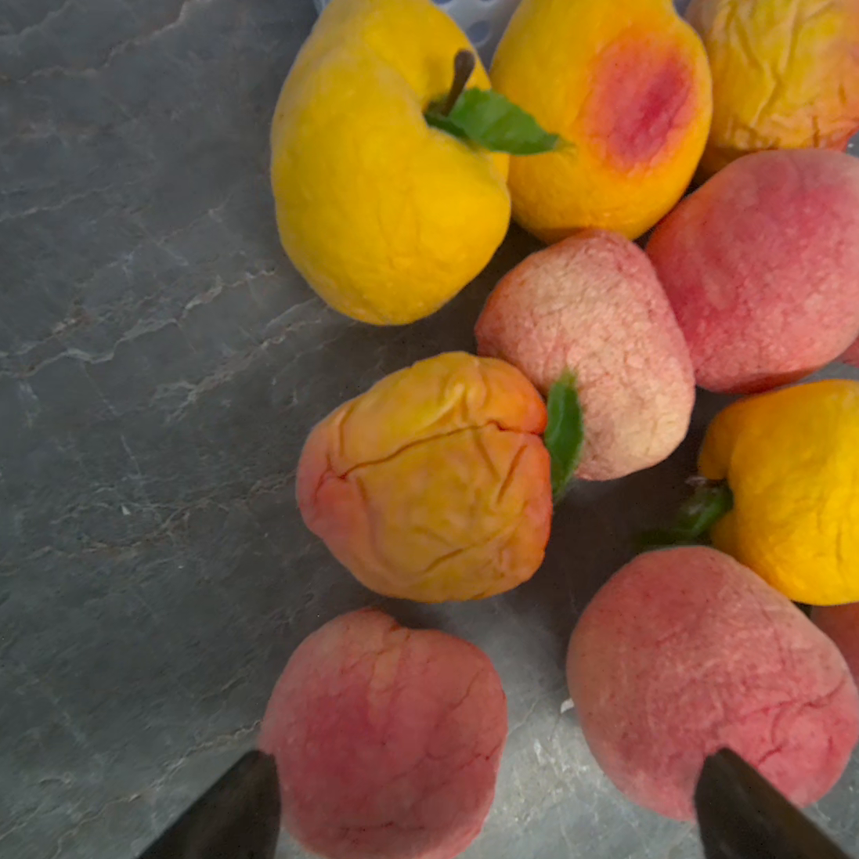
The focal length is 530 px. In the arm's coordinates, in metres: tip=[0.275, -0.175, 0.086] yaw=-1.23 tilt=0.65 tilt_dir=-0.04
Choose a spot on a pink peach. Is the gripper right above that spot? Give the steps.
Pink peach: pixel (384, 745)
Where the gripper would land: (452, 722)
Error right in the image ≈ -0.016 m
Error up in the image ≈ -0.002 m
Image right, in the arm's axes = (cos(yaw), sin(yaw)) = (cos(-1.23), sin(-1.23)) = (0.334, -0.942)
Image up, in the arm's axes = (-sin(yaw), cos(yaw)) = (0.942, 0.334)
Move = error right × image right + error up × image up = -0.016 × (0.334, -0.942) + (-0.002) × (0.942, 0.334) = (-0.007, 0.014) m
Target = tip + move = (0.275, -0.175) + (-0.007, 0.014) = (0.268, -0.161) m
Distance to move = √((-0.007)² + 0.014²) = 0.016 m
Lined up (within 0.02 m)? 0.016 < 0.02, so yes
